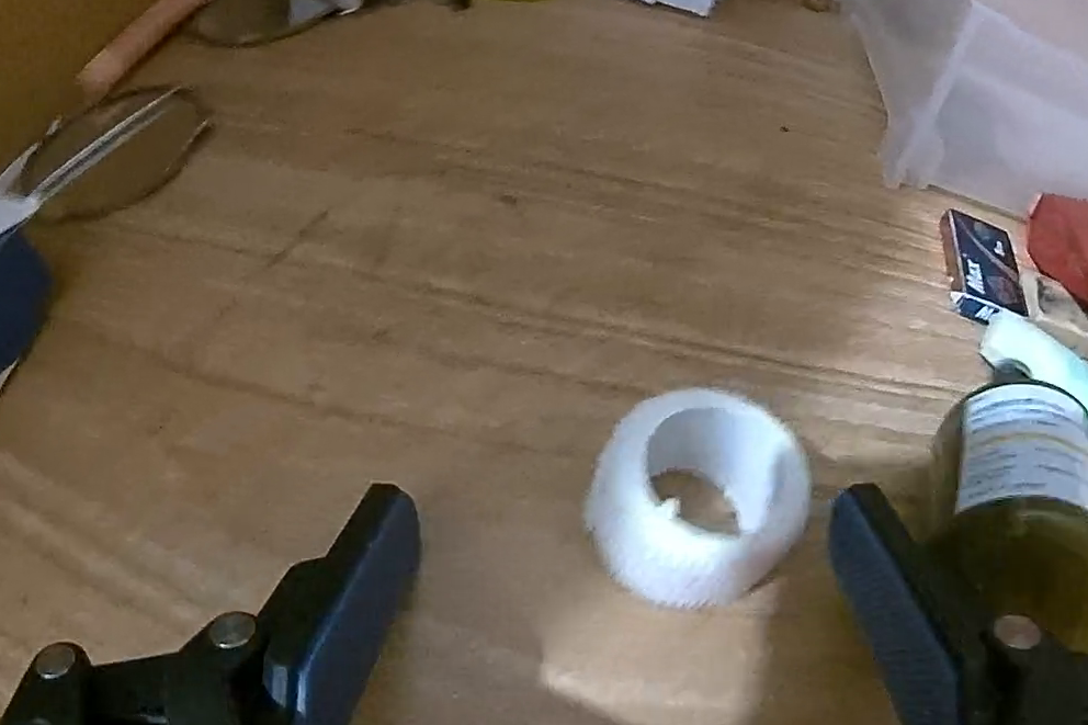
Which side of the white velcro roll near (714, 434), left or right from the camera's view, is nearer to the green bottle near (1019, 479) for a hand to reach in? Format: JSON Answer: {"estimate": "right"}
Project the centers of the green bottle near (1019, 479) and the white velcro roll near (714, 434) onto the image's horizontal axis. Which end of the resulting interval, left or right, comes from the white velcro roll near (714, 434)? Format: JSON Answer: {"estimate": "left"}
